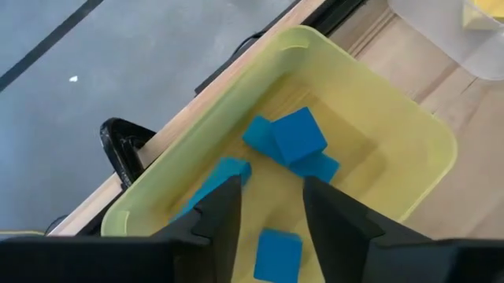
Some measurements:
In the photo, does the yellow bin at (392, 145) need to be moved right or left to come in line with the stationary gripper?
left

Would the fingertips move past the yellow bin at (392, 145) with the gripper advancing 6 inches?
Yes.

Going by the photo, to move the blue bar block at (231, 167) to where the yellow bin at (392, 145) is, would you go right or left?
right

